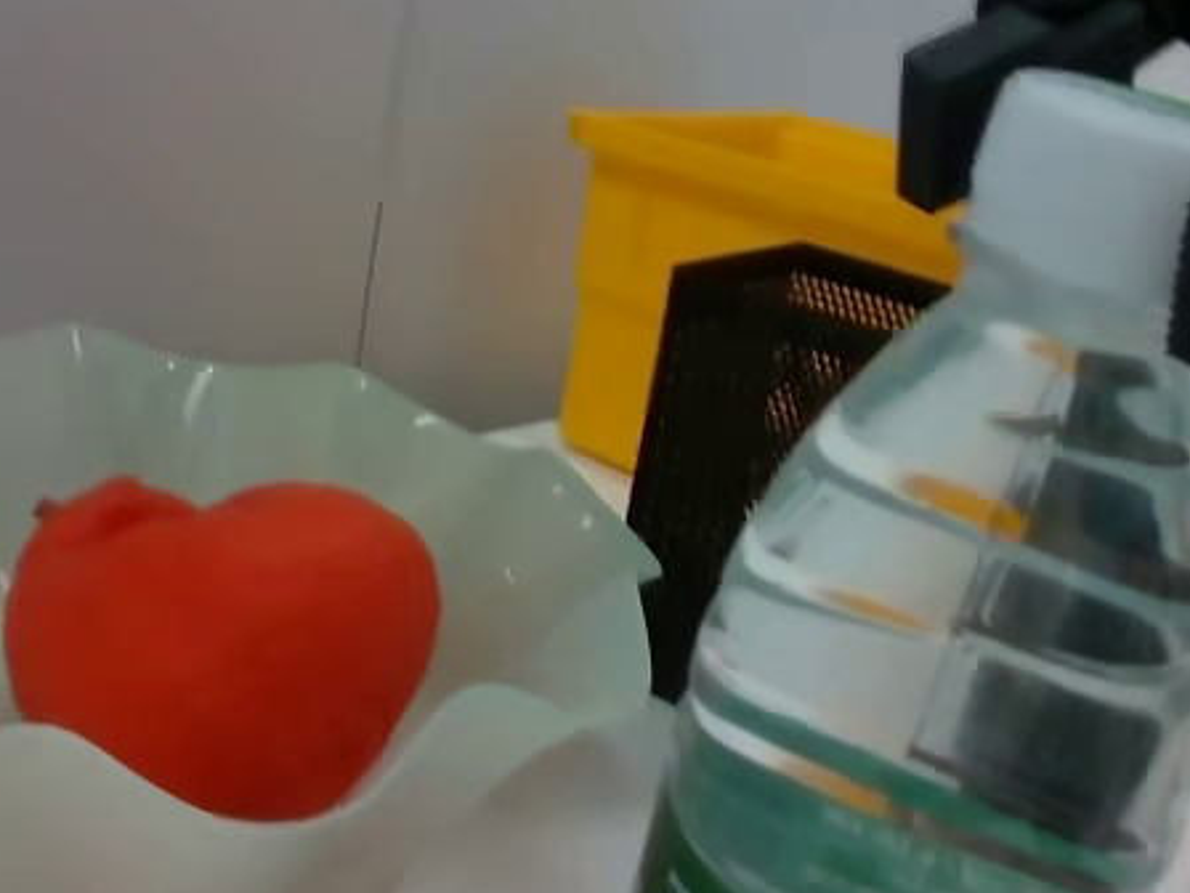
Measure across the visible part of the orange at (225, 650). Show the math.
Actual size ≈ 8.2 cm
Opposite edges: (5, 644), (430, 656)
Size in the image = √((430 − 5)² + (656 − 644)²) = 425 px
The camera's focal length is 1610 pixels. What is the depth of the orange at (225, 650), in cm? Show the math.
Distance from the camera = focal length × actual size / size in the image = 1610 × 8.2 / 425 = 31.1 cm
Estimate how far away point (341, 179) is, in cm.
55.4
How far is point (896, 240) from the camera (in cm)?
47.4
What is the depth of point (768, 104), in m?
0.720
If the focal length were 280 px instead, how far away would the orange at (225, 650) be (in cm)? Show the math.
Distance from the camera = focal length × actual size / size in the image = 280 × 8.2 / 425 = 5.4 cm
